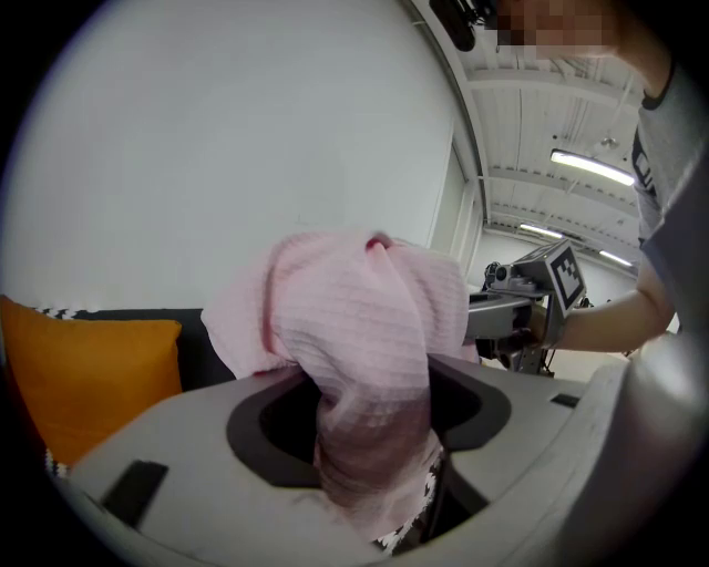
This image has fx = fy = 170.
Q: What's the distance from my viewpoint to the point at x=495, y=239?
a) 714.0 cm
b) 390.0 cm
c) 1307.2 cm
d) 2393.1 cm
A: b
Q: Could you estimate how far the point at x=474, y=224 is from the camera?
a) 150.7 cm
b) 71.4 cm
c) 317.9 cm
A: c
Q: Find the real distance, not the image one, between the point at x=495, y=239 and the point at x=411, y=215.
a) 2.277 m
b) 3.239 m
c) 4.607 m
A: c
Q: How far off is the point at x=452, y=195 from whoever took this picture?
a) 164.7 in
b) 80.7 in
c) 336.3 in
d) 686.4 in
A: b
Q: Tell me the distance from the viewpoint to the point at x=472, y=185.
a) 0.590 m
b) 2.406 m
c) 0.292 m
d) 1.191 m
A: b
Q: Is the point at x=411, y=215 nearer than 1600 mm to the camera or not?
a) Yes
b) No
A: a
